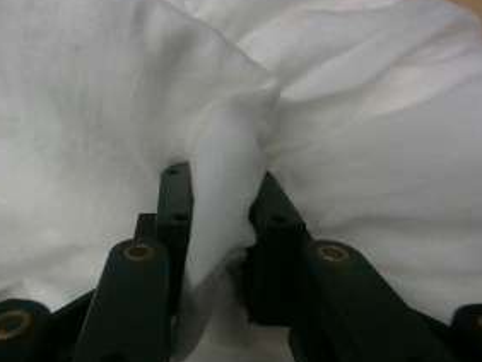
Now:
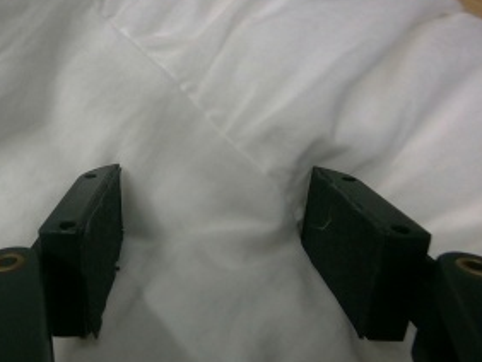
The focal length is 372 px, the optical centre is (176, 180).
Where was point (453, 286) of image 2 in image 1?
on the gripper
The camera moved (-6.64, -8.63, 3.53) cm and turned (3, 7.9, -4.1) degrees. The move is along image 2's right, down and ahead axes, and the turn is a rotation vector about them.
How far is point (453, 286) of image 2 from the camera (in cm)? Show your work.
In image 1: it moves with the camera, so can't triangulate
Estimated depth ~ 6.0 cm
